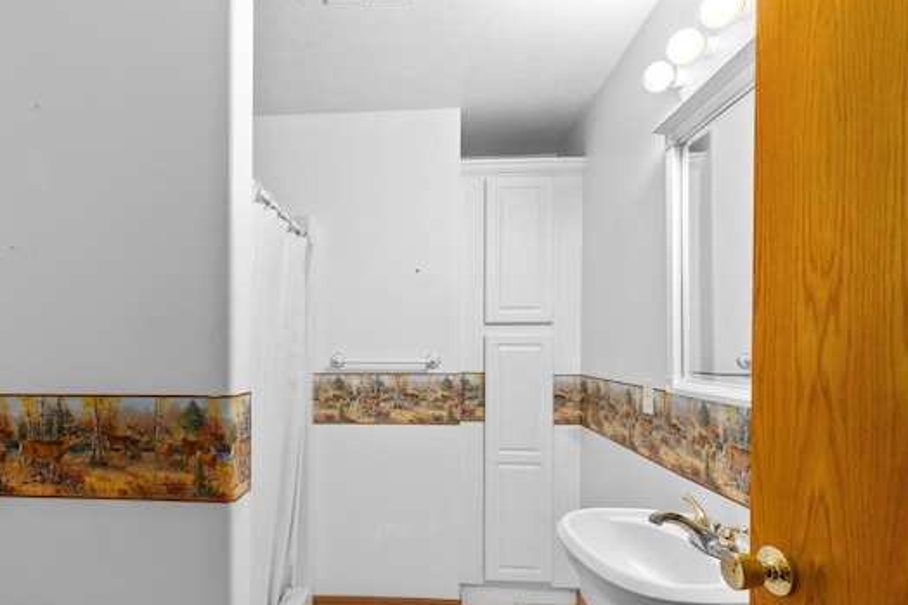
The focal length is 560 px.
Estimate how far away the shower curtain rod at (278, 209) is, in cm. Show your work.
Endpoints: (252, 183), (307, 237)
Physical size: about 27.3 cm
Size in pixels = sqrt((307 - 252)^2 + (237 - 183)^2) = 77 px
Distance from the camera = focal length * physical size / size in pixels = 560 * 27.3 / 77 = 198.5 cm
